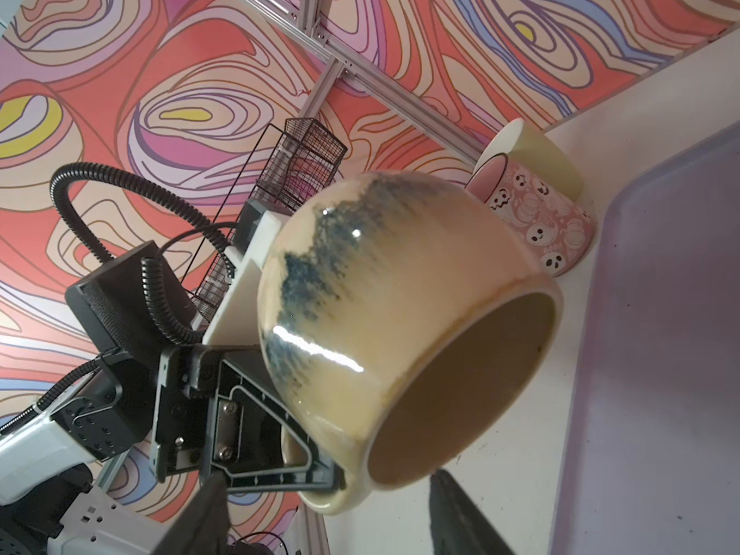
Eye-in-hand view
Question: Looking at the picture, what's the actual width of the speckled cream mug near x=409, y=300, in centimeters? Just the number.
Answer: 9.0

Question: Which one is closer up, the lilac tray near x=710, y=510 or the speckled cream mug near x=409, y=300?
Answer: speckled cream mug

